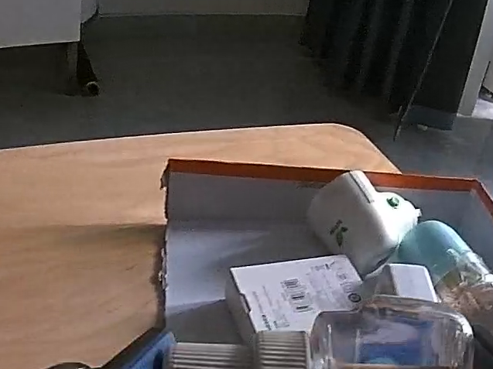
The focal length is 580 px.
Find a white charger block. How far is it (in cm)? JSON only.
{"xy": [361, 223], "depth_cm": 34.9}
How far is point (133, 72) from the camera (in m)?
1.364
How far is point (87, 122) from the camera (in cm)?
115.2
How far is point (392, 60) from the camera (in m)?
1.318
